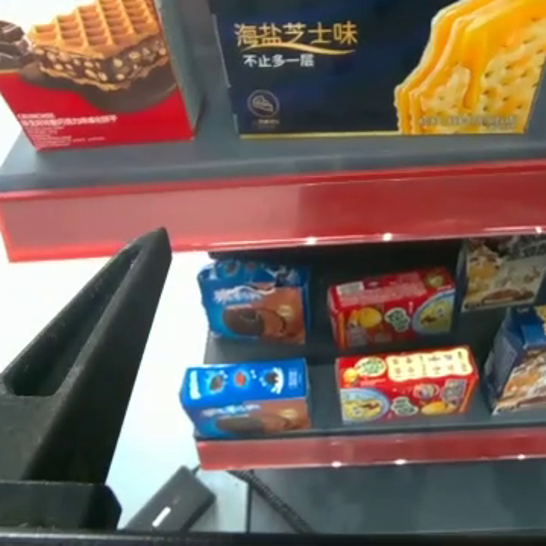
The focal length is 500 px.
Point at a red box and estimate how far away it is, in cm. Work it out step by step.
Location: (390, 308)
Endpoints: (331, 318), (454, 297)
Span in pixels = sqrt((454 - 331)^2 + (318 - 297)^2) = 125 px
True span ≈ 15.1 cm
Distance from the camera = focal length * true span / span in pixels = 500 * 15.1 / 125 = 60.4 cm
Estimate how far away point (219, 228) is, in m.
0.276
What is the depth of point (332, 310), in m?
0.609
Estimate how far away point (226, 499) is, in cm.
105.5
